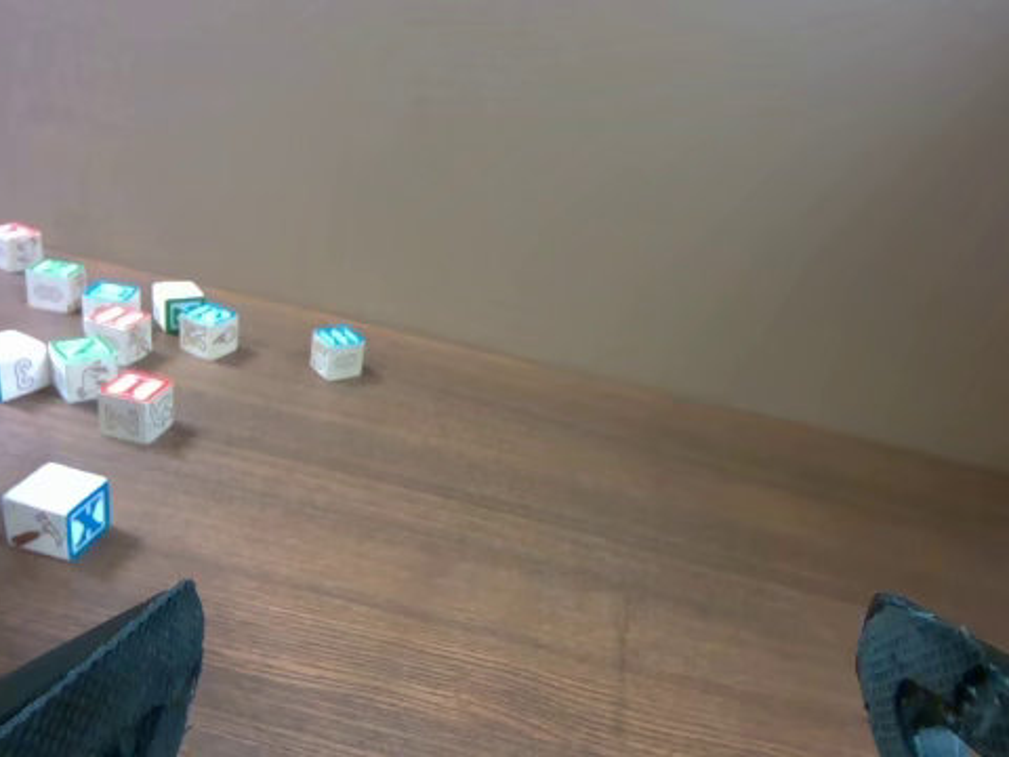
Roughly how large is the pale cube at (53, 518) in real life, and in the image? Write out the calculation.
Real span ≈ 4.0 cm
Edges: (44, 554), (68, 467)
Span in pixels = sqrt((68 - 44)^2 + (554 - 467)^2) = 90 px
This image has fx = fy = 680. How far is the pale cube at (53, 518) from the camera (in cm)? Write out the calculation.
Depth = focal length * real span / span in pixels = 680 * 4.0 / 90 = 30.2 cm
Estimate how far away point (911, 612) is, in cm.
8.4
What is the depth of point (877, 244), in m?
0.59
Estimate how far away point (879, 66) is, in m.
0.53
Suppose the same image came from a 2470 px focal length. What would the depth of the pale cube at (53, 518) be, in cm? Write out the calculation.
Depth = focal length * real span / span in pixels = 2470 * 4.0 / 90 = 109.8 cm
